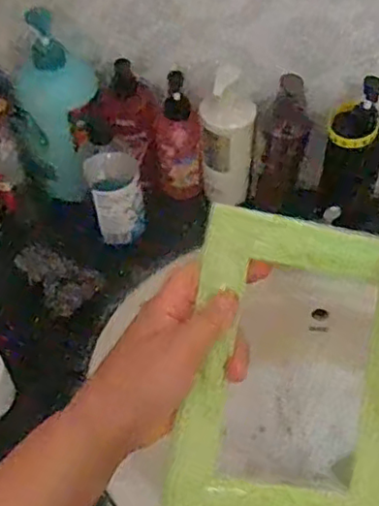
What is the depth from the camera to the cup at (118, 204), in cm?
75.5
